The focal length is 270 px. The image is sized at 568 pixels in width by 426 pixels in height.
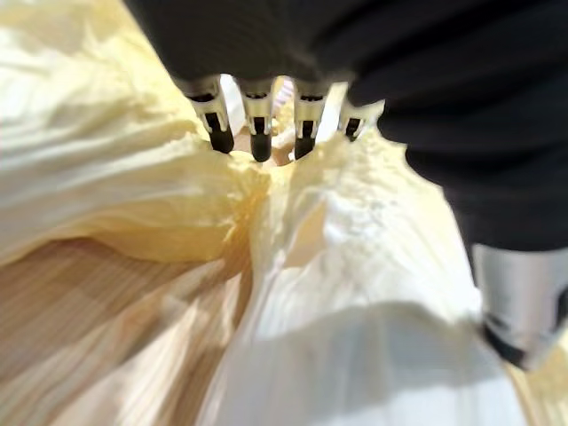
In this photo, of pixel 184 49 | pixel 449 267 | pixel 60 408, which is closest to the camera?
pixel 184 49

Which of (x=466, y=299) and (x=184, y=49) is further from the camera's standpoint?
(x=466, y=299)

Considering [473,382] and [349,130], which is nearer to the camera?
[473,382]

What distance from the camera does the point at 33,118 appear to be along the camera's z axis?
0.082 meters

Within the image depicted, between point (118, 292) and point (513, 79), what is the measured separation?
110mm

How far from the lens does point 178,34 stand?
52 millimetres

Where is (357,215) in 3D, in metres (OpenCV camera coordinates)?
(0.031, -0.003, 0.126)

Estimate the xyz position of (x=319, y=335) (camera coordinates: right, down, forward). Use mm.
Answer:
(9, 36, 85)

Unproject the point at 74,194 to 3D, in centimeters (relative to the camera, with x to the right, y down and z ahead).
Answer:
(-6.8, -0.8, 8.5)

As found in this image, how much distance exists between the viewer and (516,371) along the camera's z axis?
0.308 feet

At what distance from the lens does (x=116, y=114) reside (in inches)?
3.82

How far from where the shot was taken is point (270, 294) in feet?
0.315

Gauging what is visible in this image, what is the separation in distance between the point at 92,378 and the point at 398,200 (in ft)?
0.458

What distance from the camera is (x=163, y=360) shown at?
0.256 feet

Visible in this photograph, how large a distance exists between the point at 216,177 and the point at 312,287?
0.191ft

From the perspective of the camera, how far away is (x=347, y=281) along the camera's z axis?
0.337 feet

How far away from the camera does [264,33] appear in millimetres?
50

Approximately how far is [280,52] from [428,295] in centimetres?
9.3

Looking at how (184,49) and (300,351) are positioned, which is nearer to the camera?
(184,49)

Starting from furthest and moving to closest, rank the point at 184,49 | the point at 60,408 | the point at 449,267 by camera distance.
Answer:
1. the point at 449,267
2. the point at 60,408
3. the point at 184,49

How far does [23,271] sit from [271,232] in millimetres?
78

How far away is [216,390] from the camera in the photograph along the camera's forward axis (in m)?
0.076

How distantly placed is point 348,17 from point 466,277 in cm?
12.1
